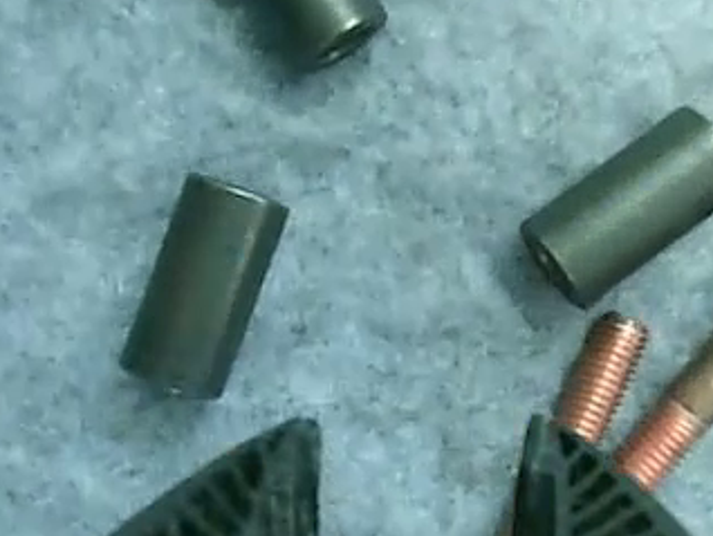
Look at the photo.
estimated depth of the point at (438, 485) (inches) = 7
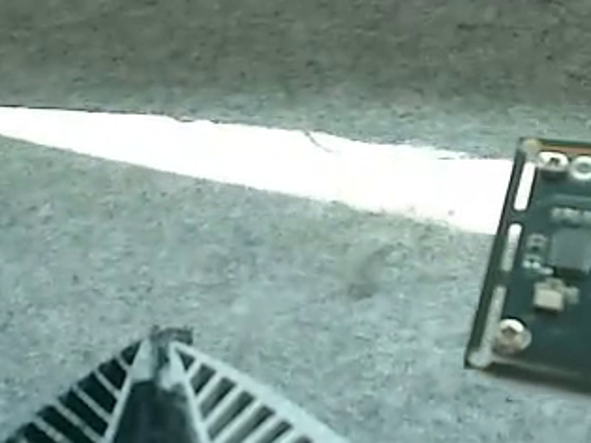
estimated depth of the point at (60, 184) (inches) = 13
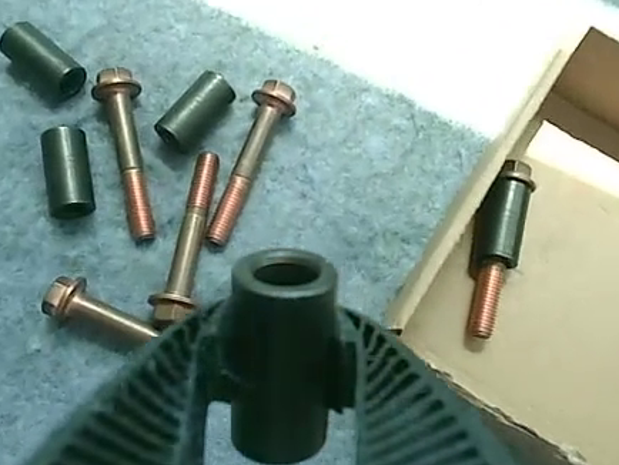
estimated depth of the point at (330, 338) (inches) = 5
